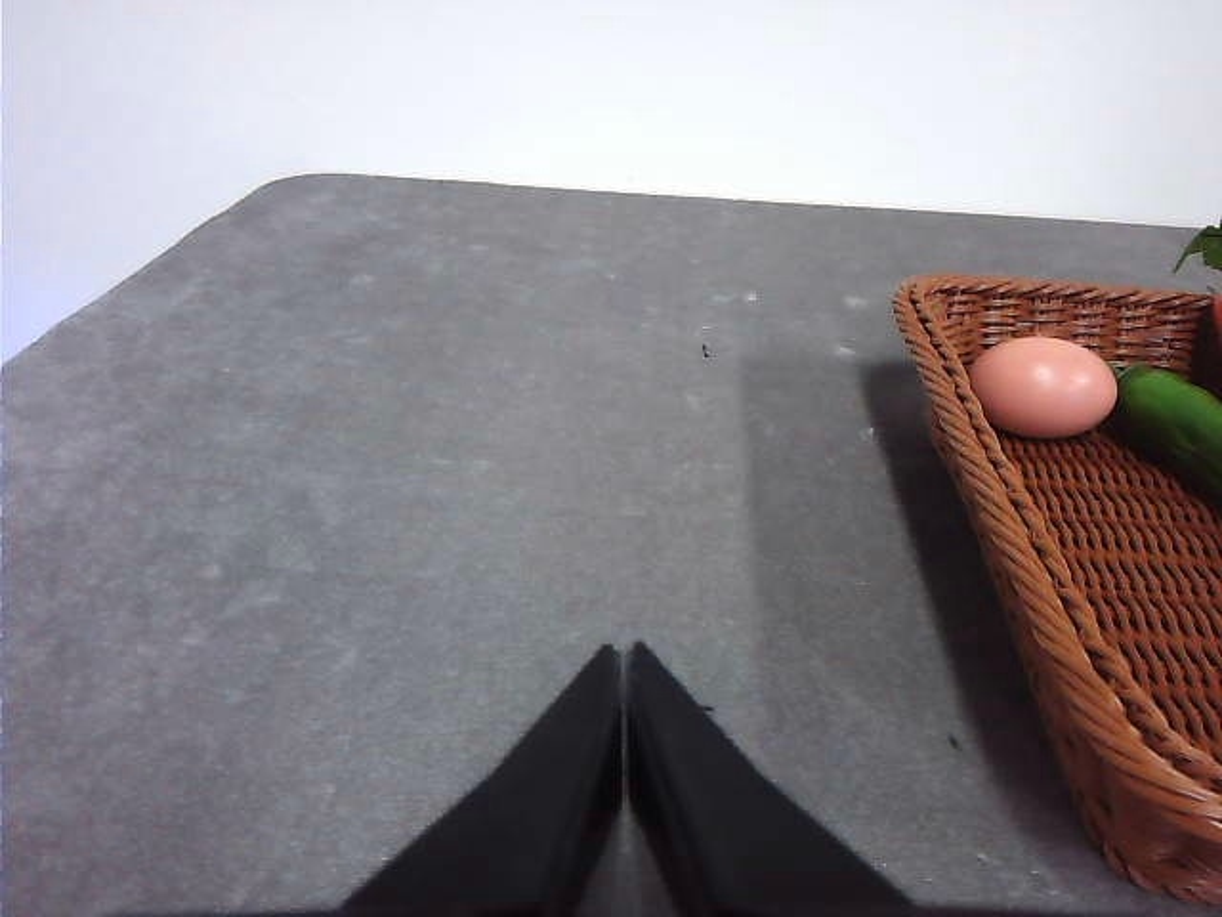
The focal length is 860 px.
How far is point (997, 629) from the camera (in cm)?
29.9
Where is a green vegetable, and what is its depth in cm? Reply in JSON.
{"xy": [1169, 415], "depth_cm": 36.0}
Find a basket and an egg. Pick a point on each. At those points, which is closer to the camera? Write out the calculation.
Basket: at (1100, 549), depth ≈ 32.2 cm
Egg: at (1041, 386), depth ≈ 36.7 cm
Comparison: 32.2 < 36.7
Closer: basket
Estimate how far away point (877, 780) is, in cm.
24.6
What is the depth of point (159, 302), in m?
0.492
